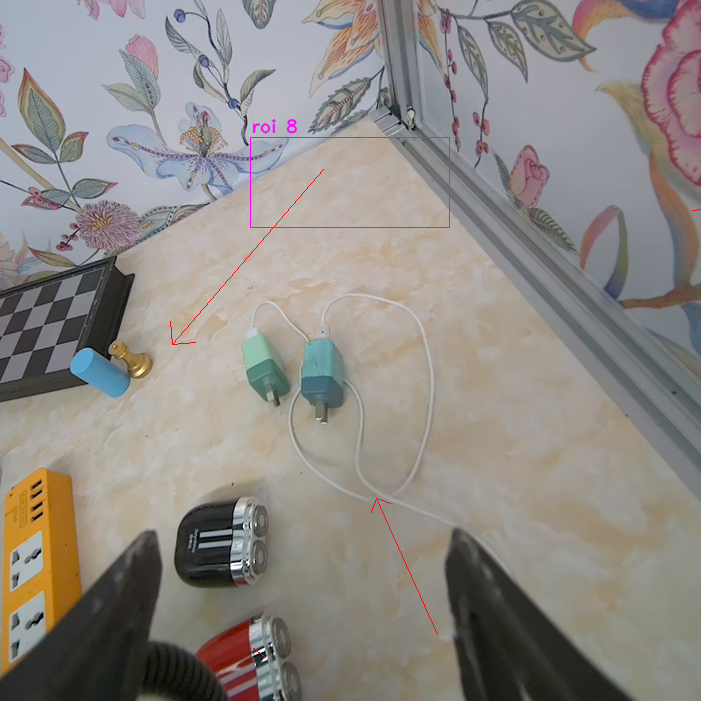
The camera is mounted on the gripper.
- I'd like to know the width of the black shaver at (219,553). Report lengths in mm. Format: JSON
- {"estimate_mm": 71}
